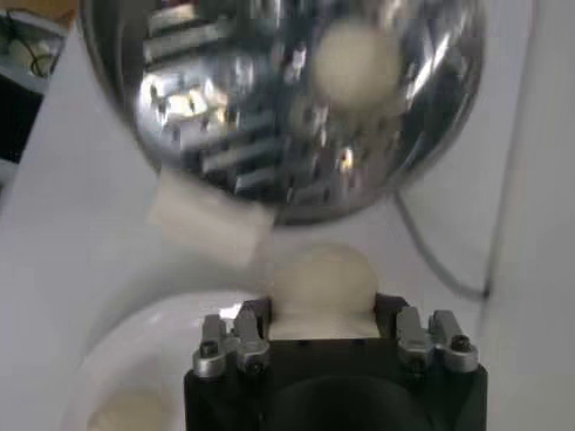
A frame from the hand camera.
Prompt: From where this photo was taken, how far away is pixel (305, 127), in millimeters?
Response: 339 mm

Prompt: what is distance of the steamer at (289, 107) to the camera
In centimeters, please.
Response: 34.0 cm

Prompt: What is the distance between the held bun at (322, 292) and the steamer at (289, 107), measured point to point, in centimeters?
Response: 18.0 cm

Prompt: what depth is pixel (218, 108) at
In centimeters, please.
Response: 33.6 cm

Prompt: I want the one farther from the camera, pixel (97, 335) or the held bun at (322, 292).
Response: pixel (97, 335)

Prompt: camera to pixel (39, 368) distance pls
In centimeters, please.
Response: 43.5 cm

